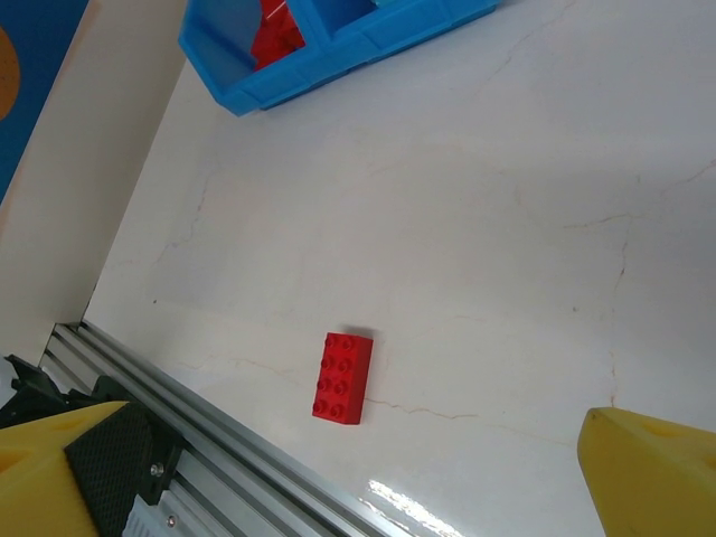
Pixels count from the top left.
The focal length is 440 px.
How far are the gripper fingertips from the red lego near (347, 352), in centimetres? That's about 23.6 centimetres.
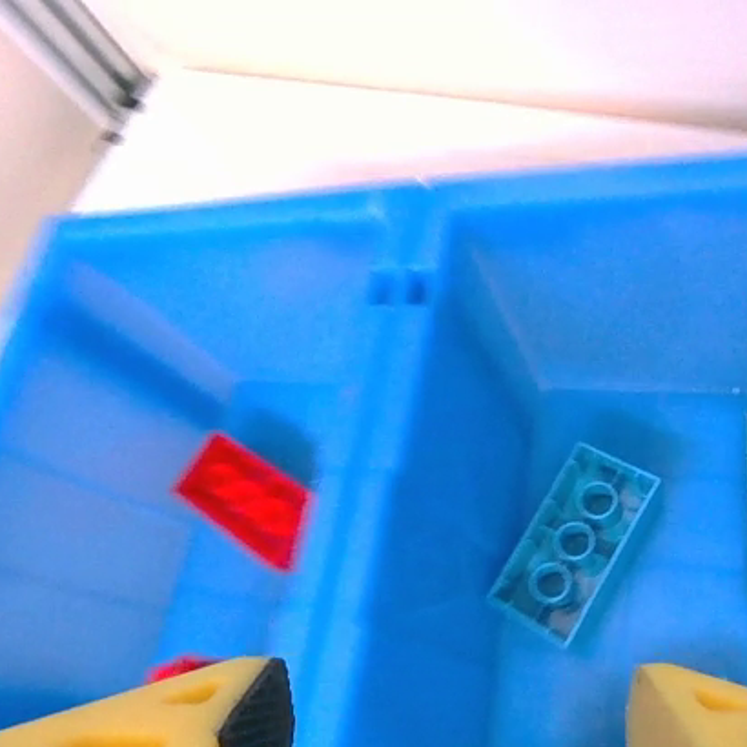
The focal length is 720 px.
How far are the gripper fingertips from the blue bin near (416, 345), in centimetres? That's about 10.8 centimetres.
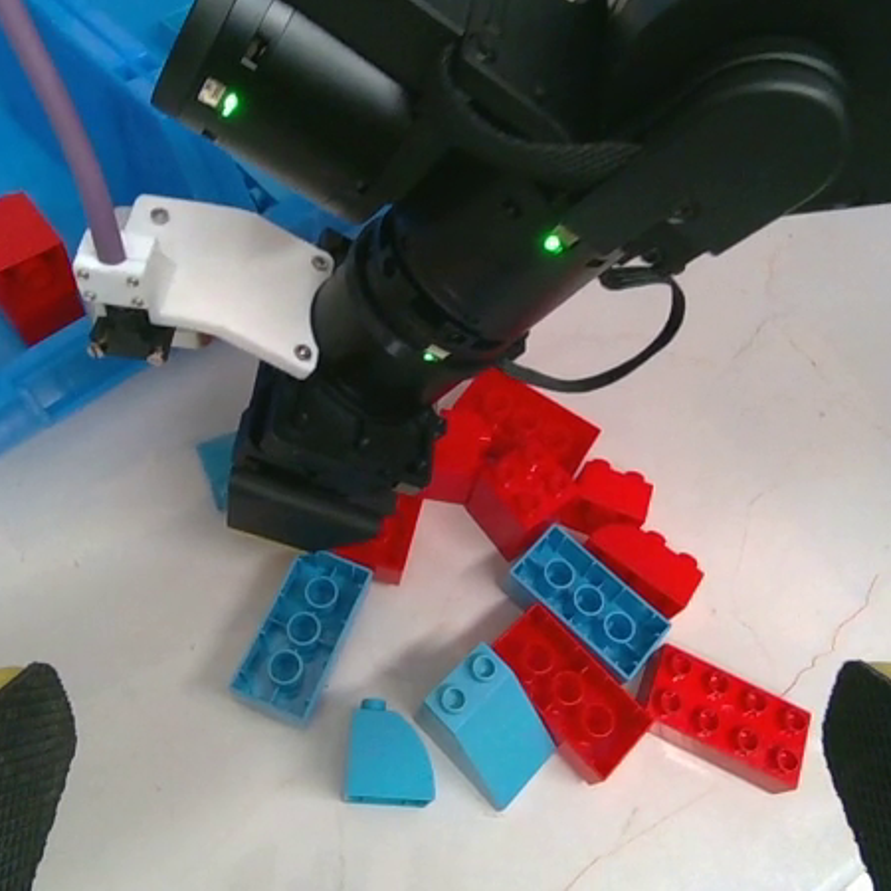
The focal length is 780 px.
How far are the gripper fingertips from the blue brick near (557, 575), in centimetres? That's about 24.8 centimetres.
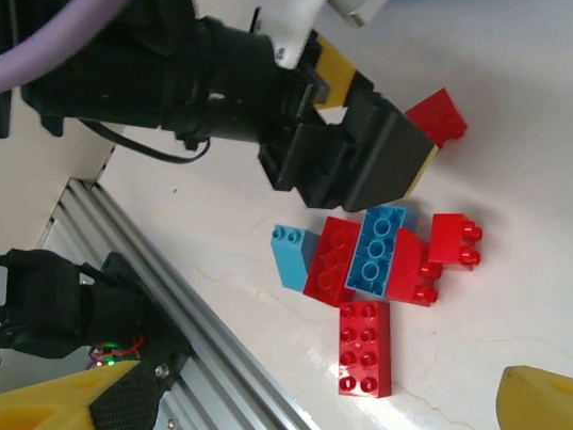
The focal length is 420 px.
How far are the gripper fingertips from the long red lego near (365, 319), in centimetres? That's about 20.0 centimetres.
